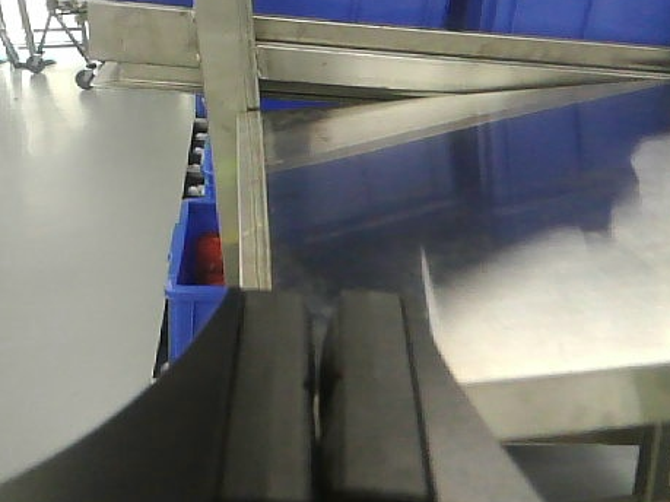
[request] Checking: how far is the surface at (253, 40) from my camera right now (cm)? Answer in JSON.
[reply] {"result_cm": 76}
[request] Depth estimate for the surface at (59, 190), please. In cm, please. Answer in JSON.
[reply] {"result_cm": 249}
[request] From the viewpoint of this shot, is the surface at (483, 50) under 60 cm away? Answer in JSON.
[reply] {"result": false}
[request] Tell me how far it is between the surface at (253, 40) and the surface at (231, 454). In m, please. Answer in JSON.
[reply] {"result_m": 0.73}
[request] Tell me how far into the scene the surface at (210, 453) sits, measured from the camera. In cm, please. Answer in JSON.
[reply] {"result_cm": 8}
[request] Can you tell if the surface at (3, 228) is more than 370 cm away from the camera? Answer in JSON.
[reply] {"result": false}
